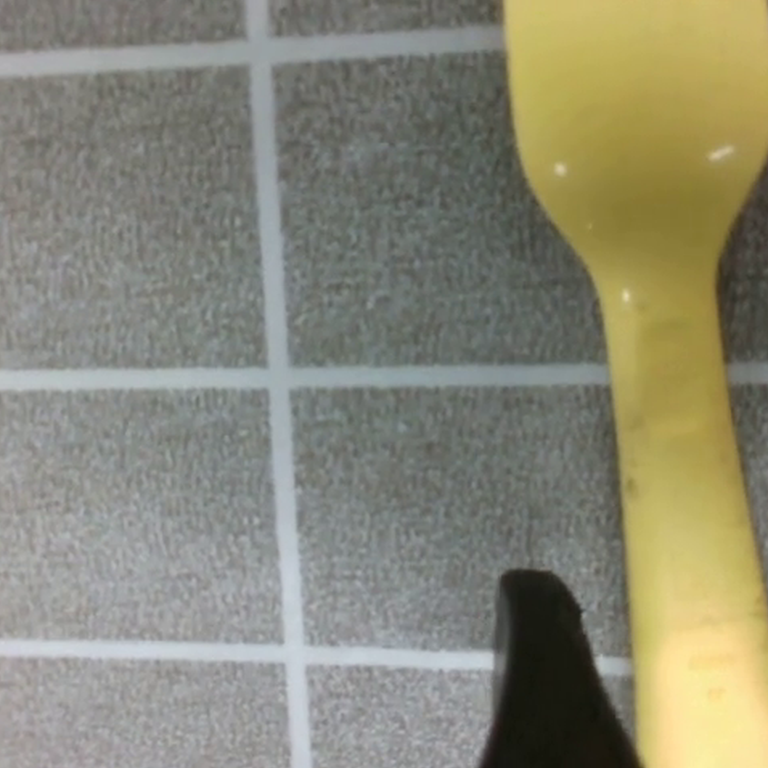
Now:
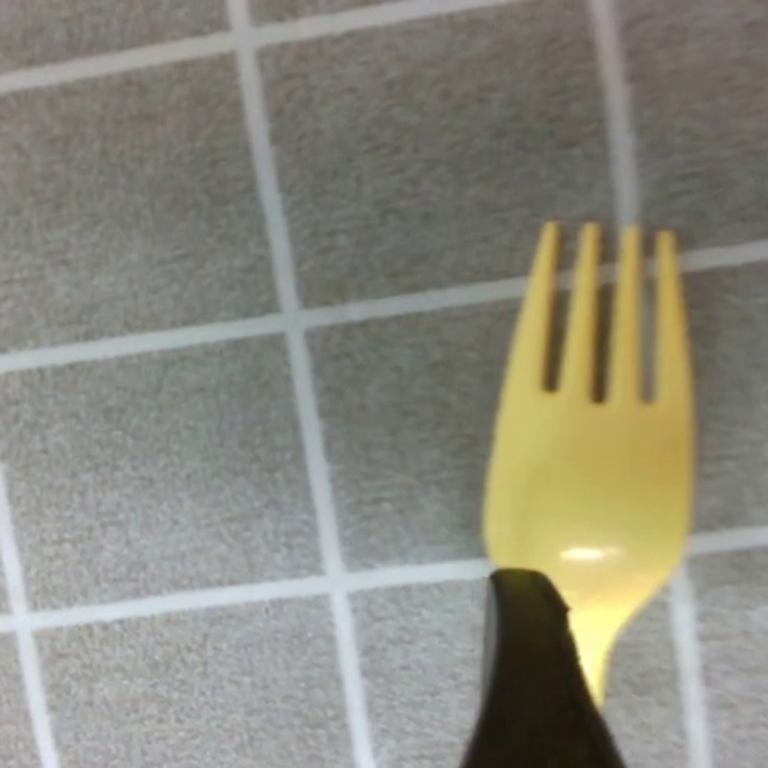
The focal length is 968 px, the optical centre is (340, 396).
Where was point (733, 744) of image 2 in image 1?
out of view
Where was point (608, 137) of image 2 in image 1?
out of view
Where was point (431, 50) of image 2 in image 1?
out of view
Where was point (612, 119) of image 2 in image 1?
out of view
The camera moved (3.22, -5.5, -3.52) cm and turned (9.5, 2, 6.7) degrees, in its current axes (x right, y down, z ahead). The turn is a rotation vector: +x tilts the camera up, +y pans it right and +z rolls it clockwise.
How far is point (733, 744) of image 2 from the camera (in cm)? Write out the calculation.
In image 1: out of view, so can't triangulate
Depth ≈ 15.7 cm
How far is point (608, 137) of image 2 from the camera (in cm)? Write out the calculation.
In image 1: out of view, so can't triangulate
Depth ≈ 15.1 cm
